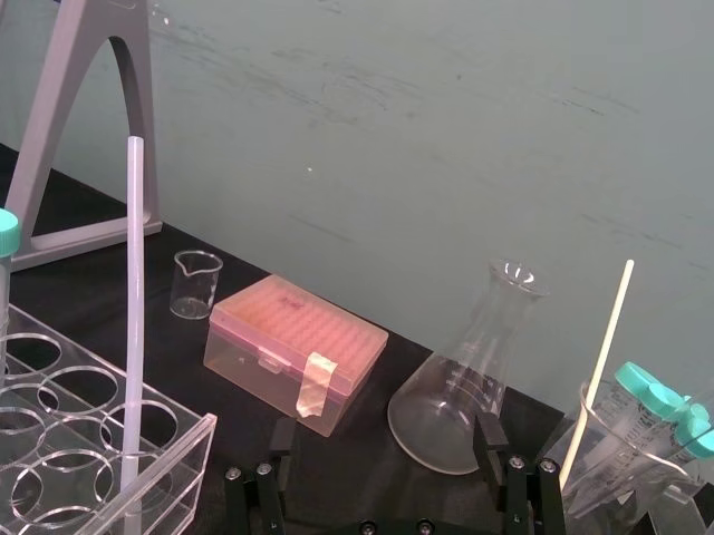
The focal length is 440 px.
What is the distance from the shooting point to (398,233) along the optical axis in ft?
2.32

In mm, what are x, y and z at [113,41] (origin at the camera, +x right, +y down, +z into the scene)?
(-202, -190, 355)

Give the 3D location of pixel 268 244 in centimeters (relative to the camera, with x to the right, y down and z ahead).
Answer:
(-16.8, -5.4, 79.5)

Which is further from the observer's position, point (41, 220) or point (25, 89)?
point (25, 89)

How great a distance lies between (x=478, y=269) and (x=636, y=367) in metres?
0.39

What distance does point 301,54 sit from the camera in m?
0.67

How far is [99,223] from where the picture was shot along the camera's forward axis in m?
0.44

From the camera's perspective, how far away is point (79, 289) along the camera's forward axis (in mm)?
365

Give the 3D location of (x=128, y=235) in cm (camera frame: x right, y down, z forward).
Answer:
(-10.6, -1.8, 20.0)

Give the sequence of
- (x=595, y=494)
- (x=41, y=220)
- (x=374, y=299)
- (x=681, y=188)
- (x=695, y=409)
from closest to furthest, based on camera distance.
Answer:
(x=695, y=409)
(x=595, y=494)
(x=41, y=220)
(x=681, y=188)
(x=374, y=299)

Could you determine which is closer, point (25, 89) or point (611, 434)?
point (611, 434)

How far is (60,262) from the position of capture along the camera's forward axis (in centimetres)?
38.6

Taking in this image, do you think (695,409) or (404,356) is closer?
(695,409)

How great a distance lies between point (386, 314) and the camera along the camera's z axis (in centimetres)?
75.7

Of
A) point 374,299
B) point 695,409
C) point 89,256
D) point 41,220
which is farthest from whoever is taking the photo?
point 374,299

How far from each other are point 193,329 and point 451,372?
21.5 cm

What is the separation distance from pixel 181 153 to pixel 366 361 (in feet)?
2.12

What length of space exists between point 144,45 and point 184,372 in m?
0.28

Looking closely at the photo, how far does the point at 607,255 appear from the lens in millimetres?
613

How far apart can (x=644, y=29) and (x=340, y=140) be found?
418mm

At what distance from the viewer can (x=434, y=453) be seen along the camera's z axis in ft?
1.04

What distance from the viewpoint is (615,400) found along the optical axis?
296 mm

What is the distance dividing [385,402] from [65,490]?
0.22 m
